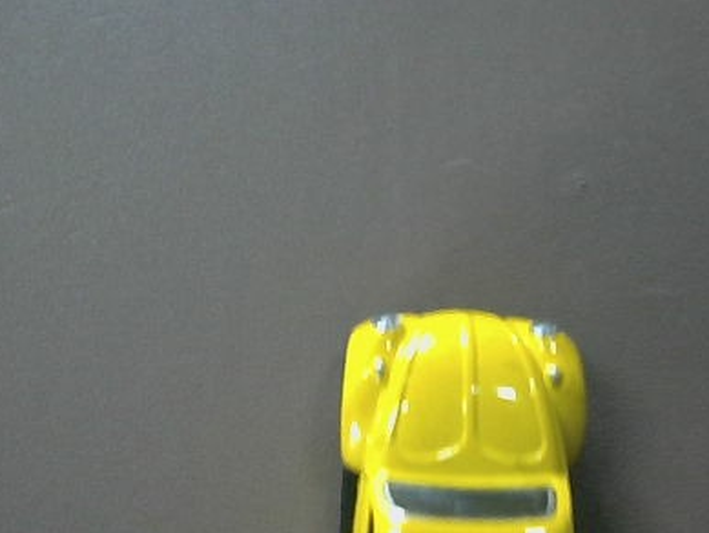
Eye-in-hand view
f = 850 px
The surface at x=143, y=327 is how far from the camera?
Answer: I'd estimate 19.5 cm.
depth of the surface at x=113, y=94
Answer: Roughly 20.8 cm.
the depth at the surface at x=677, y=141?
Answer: Roughly 20.2 cm from the viewpoint.
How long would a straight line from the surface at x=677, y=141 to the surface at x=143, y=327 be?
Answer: I'd say 13.4 cm.
